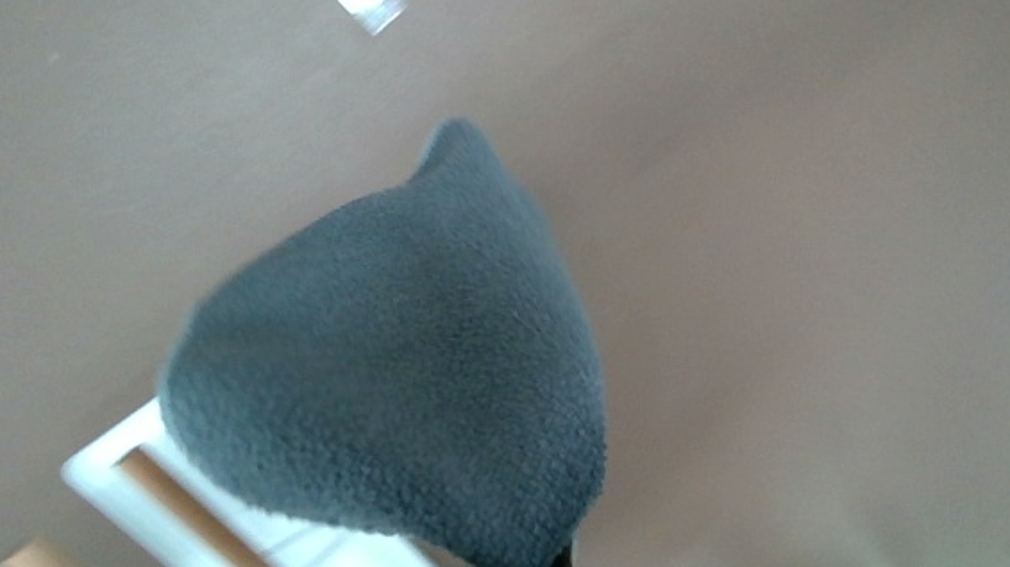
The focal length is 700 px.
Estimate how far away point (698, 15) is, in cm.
45.4
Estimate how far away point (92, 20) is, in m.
0.354
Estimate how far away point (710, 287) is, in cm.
50.0
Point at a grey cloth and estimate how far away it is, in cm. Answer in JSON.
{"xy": [390, 376], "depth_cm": 16.3}
